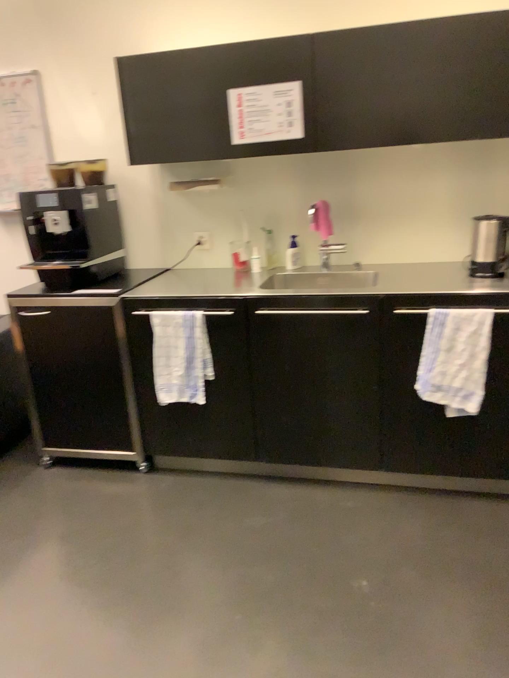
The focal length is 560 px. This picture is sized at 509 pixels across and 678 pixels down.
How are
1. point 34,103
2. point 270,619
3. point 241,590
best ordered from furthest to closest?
point 34,103 > point 241,590 > point 270,619

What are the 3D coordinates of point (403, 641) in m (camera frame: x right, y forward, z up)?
(0.45, 1.71, -0.94)

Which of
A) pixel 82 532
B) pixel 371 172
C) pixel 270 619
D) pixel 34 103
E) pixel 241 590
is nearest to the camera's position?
pixel 270 619

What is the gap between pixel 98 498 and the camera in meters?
2.56

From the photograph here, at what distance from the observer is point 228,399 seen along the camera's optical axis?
2496 mm

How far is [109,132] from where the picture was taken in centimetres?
288

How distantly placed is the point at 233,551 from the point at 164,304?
1028 millimetres

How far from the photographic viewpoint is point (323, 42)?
86.8 inches

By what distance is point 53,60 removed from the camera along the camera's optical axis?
2.83m

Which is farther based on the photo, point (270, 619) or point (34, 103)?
point (34, 103)

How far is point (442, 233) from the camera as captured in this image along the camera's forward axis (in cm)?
265

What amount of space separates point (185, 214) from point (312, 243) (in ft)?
2.23

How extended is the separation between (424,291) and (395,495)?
95 centimetres

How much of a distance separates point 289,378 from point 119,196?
53.8 inches

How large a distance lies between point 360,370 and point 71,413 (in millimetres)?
1421

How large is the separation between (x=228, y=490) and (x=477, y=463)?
108 cm

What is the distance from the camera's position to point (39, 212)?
2658mm

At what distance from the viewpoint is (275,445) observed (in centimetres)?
251

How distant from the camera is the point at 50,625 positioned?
6.09 ft

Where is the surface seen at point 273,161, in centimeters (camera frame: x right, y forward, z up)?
(10, 274, 83)

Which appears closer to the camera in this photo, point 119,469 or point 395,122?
point 395,122

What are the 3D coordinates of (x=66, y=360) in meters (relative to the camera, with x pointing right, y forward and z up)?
(-0.89, 2.66, -0.14)

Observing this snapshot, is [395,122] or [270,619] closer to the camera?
[270,619]
